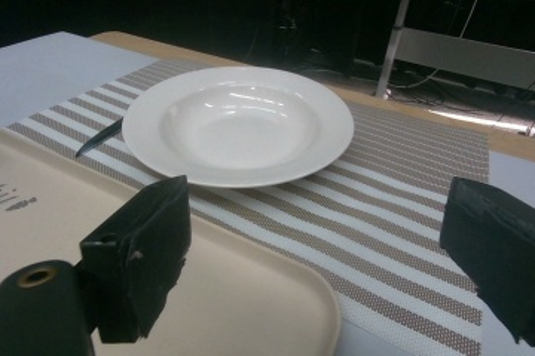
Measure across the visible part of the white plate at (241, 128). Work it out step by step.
Real size ≈ 20.4 cm
Edges: (124, 127), (352, 127)
Size in pixels = 352 − 124 = 228 px
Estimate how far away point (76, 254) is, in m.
0.218
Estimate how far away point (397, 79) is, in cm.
194.7
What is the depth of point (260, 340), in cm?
18.3
